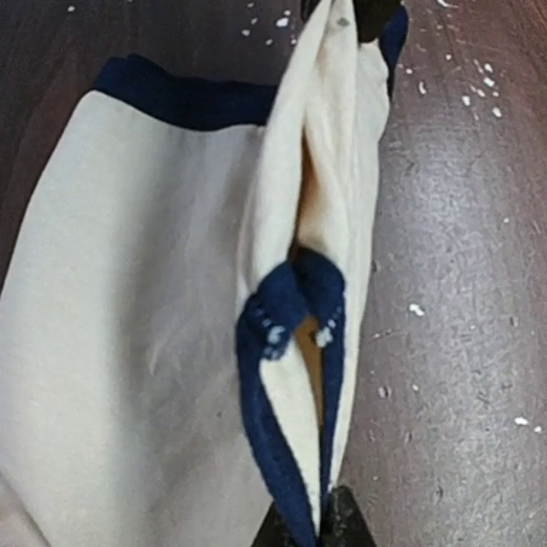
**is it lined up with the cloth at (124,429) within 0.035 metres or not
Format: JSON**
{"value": false}

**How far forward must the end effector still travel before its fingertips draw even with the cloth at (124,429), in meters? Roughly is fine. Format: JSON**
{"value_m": 0.02}

